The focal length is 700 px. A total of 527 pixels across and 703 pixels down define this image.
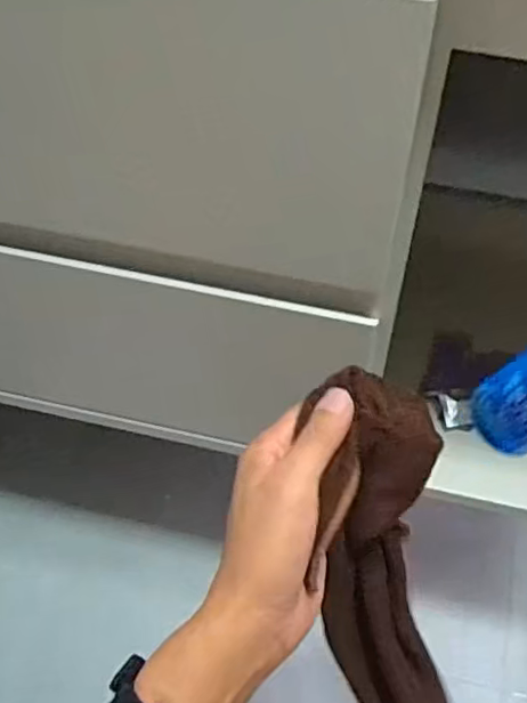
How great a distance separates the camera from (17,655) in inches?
34.87

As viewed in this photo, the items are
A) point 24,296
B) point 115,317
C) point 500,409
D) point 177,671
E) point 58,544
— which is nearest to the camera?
point 177,671

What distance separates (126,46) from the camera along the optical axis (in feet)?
2.720

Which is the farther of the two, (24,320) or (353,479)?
(24,320)

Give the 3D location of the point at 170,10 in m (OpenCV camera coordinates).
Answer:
(-0.096, -0.351, 0.815)

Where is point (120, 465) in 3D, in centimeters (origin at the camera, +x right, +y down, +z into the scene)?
(-21.0, 17.2, 102.9)

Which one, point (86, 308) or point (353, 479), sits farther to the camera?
point (86, 308)

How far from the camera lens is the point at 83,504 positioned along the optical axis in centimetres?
100.2

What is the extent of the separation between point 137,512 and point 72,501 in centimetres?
10.0

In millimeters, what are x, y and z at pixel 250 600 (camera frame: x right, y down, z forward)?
(-6, 115, 309)

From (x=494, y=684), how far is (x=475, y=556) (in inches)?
6.48

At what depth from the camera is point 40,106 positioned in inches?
31.94

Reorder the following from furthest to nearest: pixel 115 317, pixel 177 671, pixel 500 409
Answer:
pixel 115 317 > pixel 500 409 > pixel 177 671

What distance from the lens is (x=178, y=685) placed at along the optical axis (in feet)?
0.981

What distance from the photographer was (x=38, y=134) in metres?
0.817

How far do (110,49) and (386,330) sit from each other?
48.8 centimetres

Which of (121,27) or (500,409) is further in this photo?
(121,27)

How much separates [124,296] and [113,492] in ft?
1.055

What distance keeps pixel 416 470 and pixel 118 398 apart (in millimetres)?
569

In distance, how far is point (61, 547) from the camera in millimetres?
961

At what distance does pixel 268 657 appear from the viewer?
31.6 centimetres

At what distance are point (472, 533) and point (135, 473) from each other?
494 mm

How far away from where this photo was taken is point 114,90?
83.9cm
